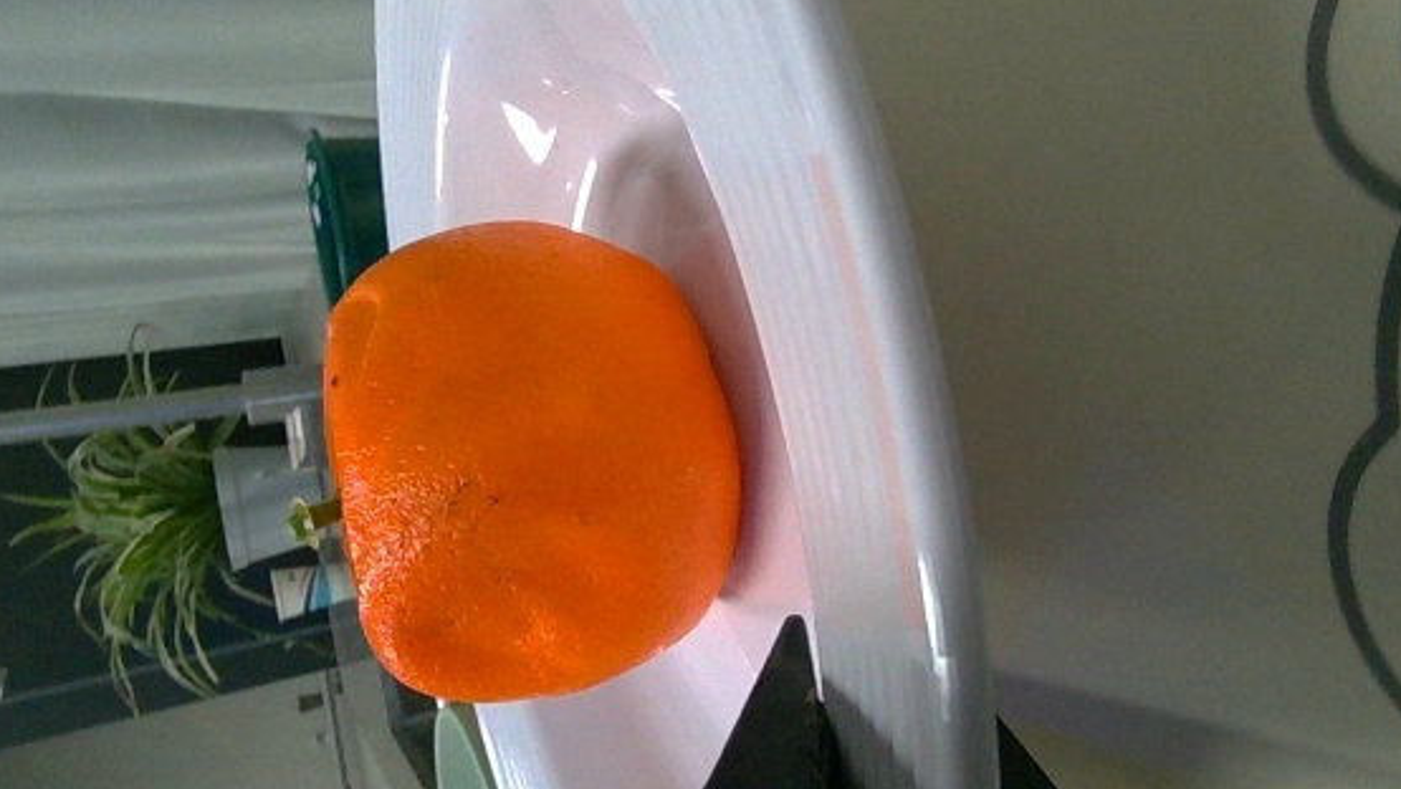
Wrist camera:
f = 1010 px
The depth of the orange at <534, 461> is 13.5 cm.
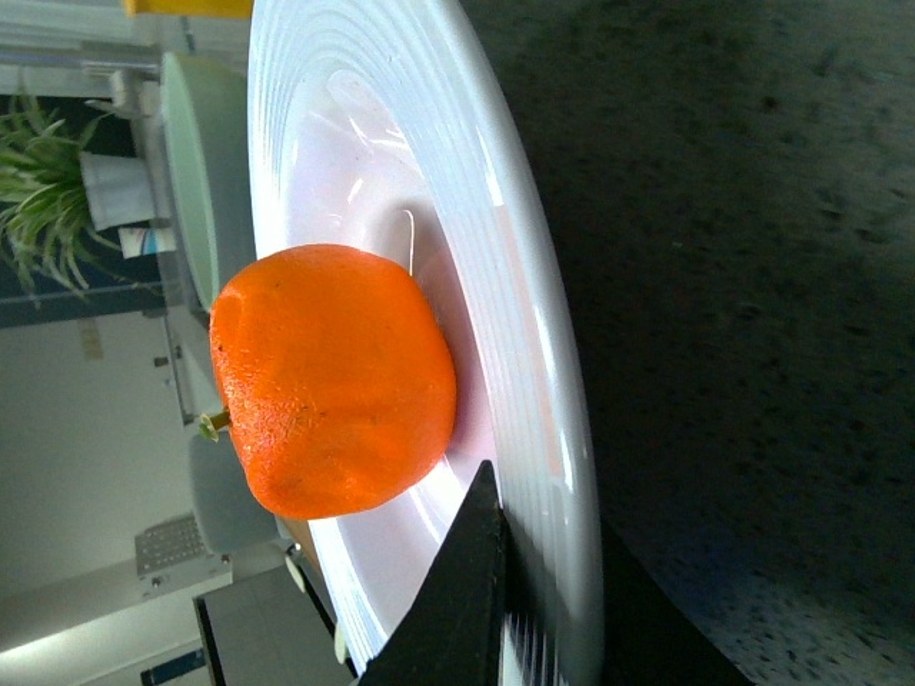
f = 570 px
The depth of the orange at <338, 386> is 13.2 cm.
